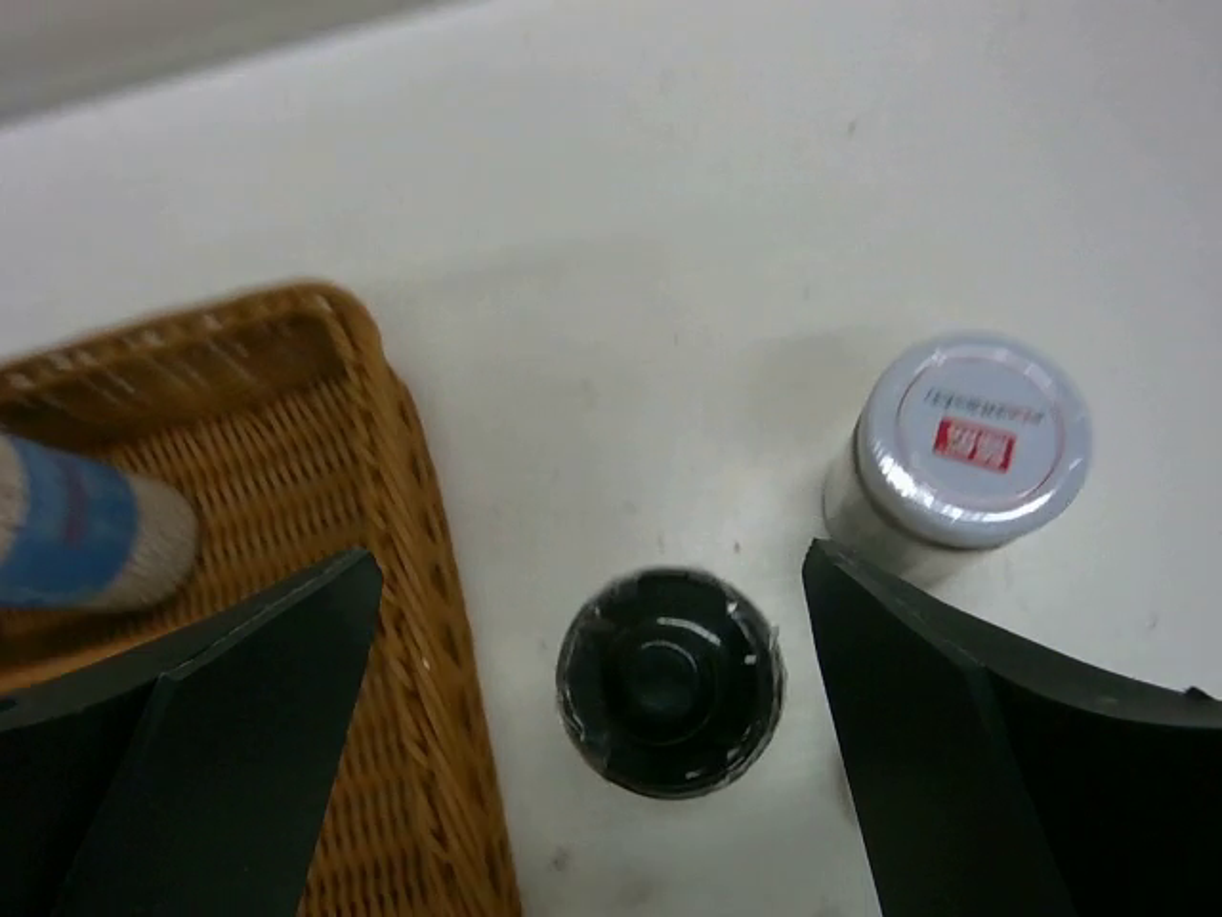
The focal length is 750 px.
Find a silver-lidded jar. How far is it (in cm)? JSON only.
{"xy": [965, 457], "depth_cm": 20.9}
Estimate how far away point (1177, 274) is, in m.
0.31
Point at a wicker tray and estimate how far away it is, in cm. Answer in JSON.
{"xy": [260, 402], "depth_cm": 33.9}
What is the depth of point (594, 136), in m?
0.37
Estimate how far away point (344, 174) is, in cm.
38.5
